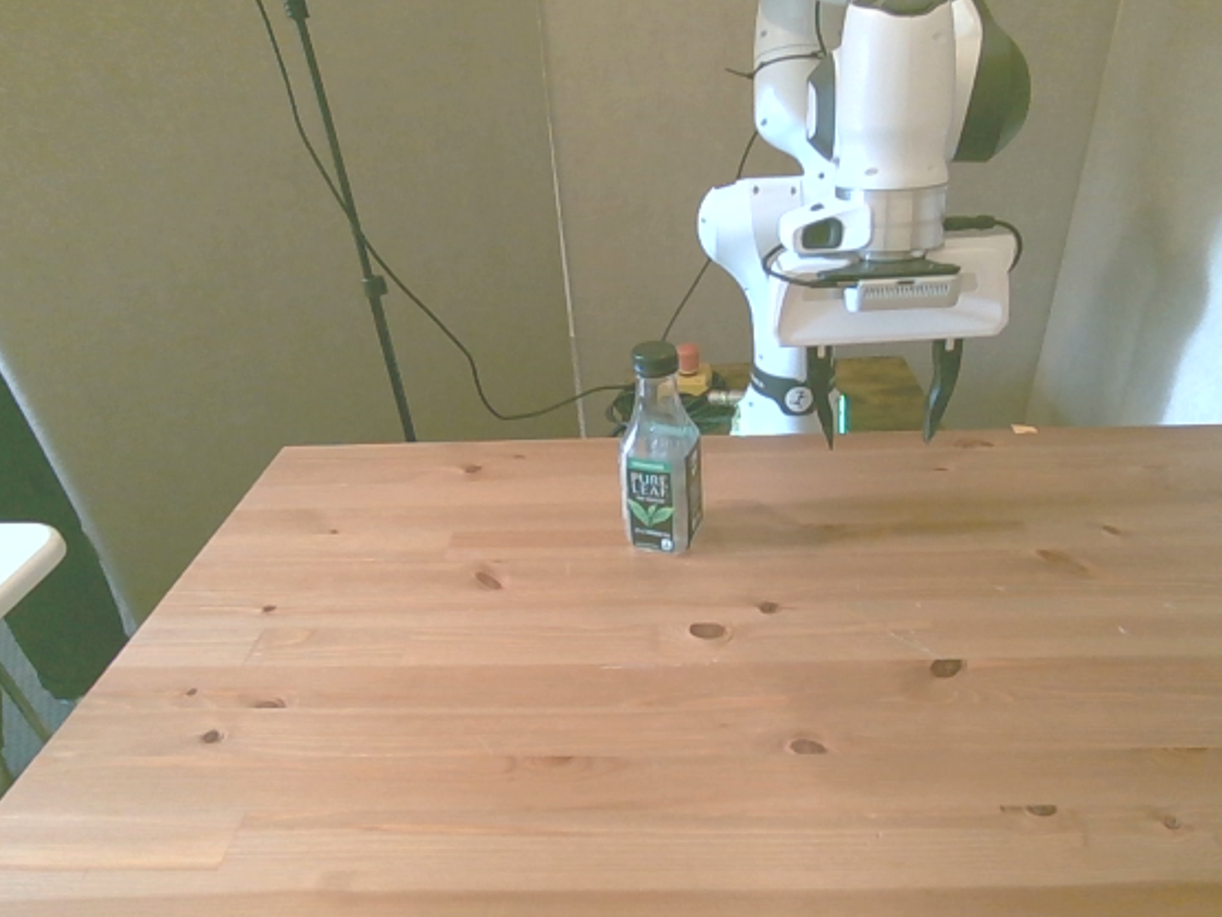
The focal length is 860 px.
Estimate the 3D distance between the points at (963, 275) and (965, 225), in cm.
3.9
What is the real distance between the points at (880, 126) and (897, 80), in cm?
3.1
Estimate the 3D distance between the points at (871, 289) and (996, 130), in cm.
16.3
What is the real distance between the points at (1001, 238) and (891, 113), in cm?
14.6
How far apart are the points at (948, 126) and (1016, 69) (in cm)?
10.9
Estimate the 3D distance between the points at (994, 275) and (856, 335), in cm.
11.6
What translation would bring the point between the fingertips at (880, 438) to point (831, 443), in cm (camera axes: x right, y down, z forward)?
-4.5, 0.5, -0.9
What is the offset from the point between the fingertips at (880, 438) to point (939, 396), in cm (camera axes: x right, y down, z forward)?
4.3, -3.4, -3.1
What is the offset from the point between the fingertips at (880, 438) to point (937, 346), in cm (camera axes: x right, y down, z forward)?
3.5, -7.3, -5.1
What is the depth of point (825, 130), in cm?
67.7
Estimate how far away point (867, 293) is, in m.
0.694
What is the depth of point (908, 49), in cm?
59.0
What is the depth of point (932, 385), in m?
0.733
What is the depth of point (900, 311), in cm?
69.7
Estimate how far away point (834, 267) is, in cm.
67.2
